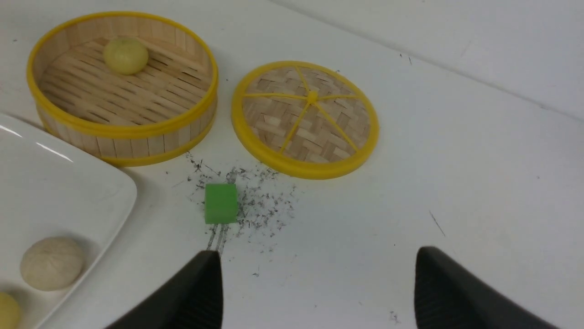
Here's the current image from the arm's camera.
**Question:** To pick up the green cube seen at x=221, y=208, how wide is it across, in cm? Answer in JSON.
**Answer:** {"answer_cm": 3.6}

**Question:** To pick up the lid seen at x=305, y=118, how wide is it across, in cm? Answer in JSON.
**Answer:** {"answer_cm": 21.3}

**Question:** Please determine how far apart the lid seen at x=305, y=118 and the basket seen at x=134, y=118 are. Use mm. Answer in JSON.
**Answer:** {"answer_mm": 221}

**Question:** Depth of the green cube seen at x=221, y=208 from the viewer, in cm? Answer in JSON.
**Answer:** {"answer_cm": 46.5}

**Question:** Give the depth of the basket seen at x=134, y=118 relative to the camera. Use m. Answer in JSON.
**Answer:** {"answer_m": 0.514}

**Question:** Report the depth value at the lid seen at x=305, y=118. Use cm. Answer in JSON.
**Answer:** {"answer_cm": 57.7}

